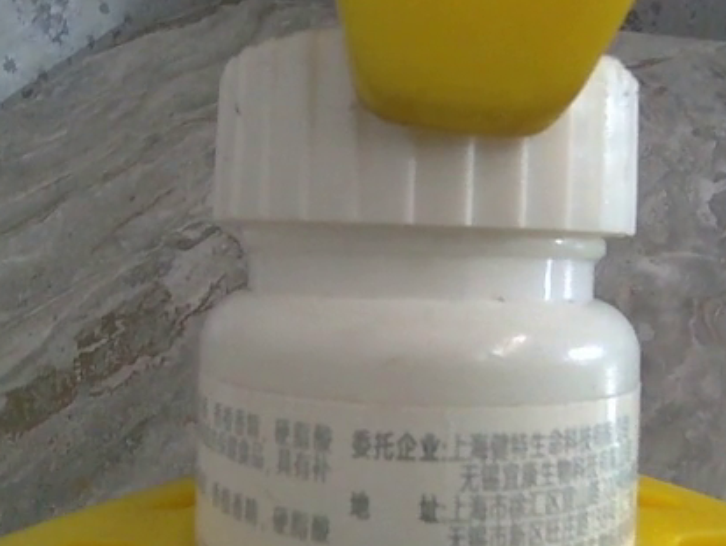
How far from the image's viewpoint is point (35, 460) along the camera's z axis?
0.931 ft

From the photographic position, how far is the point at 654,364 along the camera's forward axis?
0.292 m

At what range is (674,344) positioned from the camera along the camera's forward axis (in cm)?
29.9

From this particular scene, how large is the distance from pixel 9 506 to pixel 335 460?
0.266 meters

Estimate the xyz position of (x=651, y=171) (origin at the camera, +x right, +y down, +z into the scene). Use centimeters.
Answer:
(17.0, -6.0, 39.4)

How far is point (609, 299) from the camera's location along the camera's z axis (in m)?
0.322

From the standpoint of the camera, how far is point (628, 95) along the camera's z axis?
0.062m

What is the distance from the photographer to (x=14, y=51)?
535mm

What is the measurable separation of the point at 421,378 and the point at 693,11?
636 mm

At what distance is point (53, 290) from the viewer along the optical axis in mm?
359

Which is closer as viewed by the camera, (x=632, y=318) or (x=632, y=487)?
(x=632, y=487)

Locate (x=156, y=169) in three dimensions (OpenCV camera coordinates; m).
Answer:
(-0.129, -0.065, 0.435)

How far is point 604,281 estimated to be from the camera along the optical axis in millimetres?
332

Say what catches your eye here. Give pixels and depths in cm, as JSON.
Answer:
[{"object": "printed label", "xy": [414, 423], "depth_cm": 5.0}]

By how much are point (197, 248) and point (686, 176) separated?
28.1cm

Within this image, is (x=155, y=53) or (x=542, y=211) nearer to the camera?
(x=542, y=211)

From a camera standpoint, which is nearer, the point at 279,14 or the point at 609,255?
the point at 609,255

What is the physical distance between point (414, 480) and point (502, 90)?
29 millimetres
